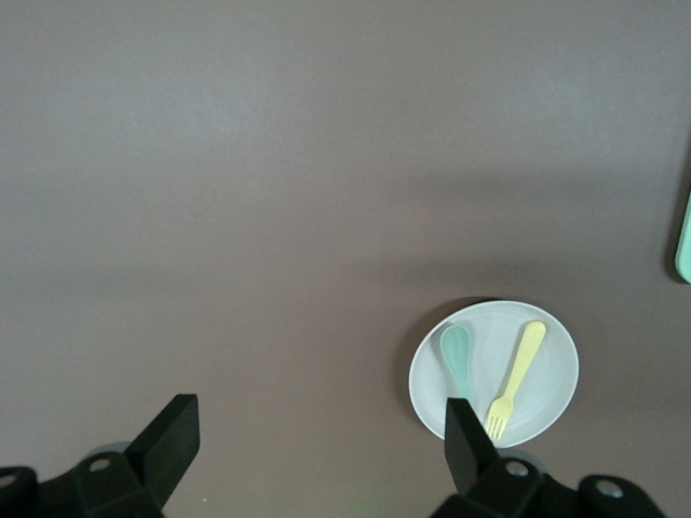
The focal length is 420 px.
> From this vantage point, how far off is pixel <185, 453>? A rough figure will do. Answer in a sentence.
Pixel <185, 453> lies at roughly 14 centimeters from the camera.
> From this vantage point, how far off is pixel <455, 492>? A rough figure will do. Answer in a sentence.
Pixel <455, 492> lies at roughly 56 centimeters from the camera.
> From this vantage point, how far off is pixel <595, 75>? A rough figure will do. Answer in a sentence.
Pixel <595, 75> lies at roughly 42 centimeters from the camera.
> From this vantage point, how far off is pixel <603, 130>? A rough figure will do. Answer in a sentence.
Pixel <603, 130> lies at roughly 43 centimeters from the camera.
> From this vantage point, how far off is pixel <267, 341>? A rough figure will do. Answer in a sentence.
Pixel <267, 341> lies at roughly 50 centimeters from the camera.
> From this vantage point, how far off is pixel <114, 486>? A rough figure will do. Answer in a sentence.
Pixel <114, 486> lies at roughly 10 centimeters from the camera.
